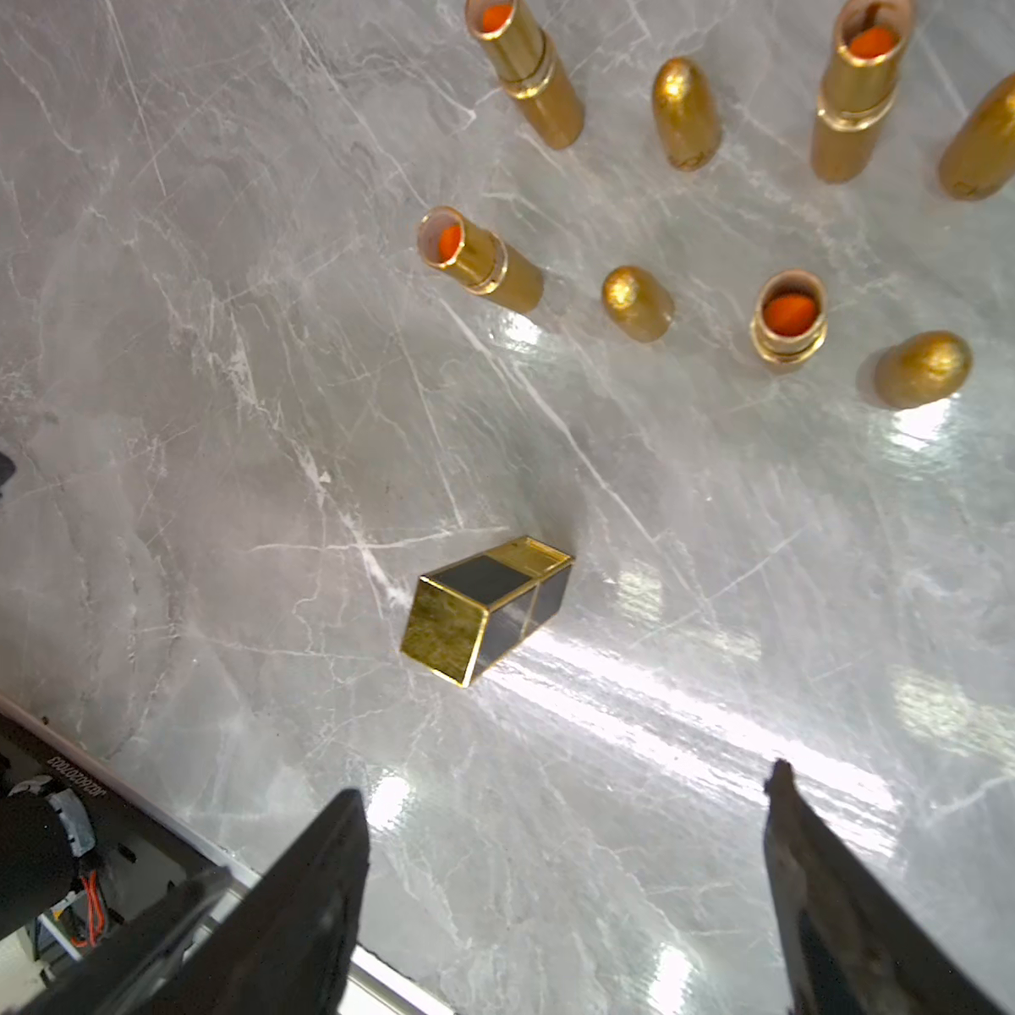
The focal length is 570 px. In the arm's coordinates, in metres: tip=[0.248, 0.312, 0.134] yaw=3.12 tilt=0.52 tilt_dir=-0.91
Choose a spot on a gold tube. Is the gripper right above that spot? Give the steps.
Gold tube: pixel (999, 139)
Where the gripper would land: (683, 623)
Error right in the picture ≈ 0.081 m
Error up in the picture ≈ 0.133 m
Picture right, in the arm's axes = (cos(yaw), sin(yaw)) = (cos(3.12), sin(3.12)) = (-1.000, 0.022)
Picture up, in the arm's axes = (-sin(yaw), cos(yaw)) = (-0.022, -1.000)
Move = error right × picture right + error up × picture up = 0.081 × (-1.000, 0.022) + 0.133 × (-0.022, -1.000) = (-0.084, -0.131) m
Goal = tip + move = (0.248, 0.312) + (-0.084, -0.131) = (0.164, 0.181) m
Length of the move = √((-0.084)² + (-0.131)²) = 0.156 m
Lined up (within 0.02 m)? 0.156 ≥ 0.02, so no
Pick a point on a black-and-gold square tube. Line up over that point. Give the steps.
Black-and-gold square tube: pixel (491, 597)
Where the gripper would land: (683, 623)
Error right in the picture ≈ -0.044 m
Error up in the picture ≈ 0.019 m
Picture right, in the arm's axes = (cos(yaw), sin(yaw)) = (cos(3.12), sin(3.12)) = (-1.000, 0.022)
Picture up, in the arm's axes = (-sin(yaw), cos(yaw)) = (-0.022, -1.000)
Move = error right × picture right + error up × picture up = -0.044 × (-1.000, 0.022) + 0.019 × (-0.022, -1.000) = (0.044, -0.020) m
Goal = tip + move = (0.248, 0.312) + (0.044, -0.020) = (0.292, 0.292) m
Length of the move = √(0.044² + (-0.020)²) = 0.048 m
Lined up before moving (within 0.02 m)? 0.048 ≥ 0.02, so no
